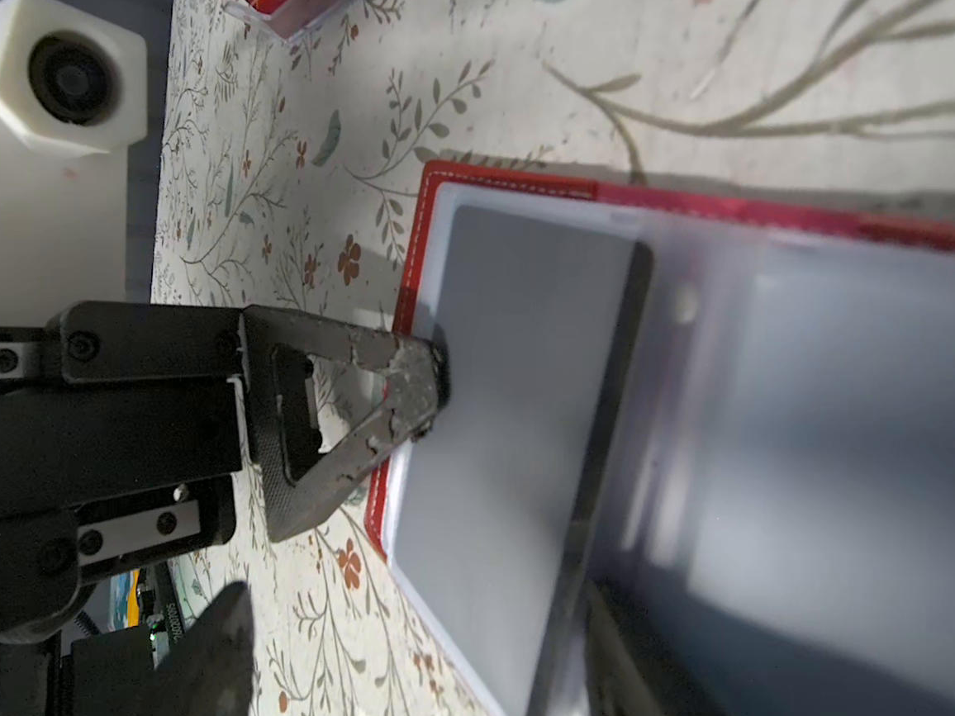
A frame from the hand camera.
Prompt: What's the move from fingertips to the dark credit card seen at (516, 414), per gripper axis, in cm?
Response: 2.0 to the right, 1.9 up, 2.6 forward

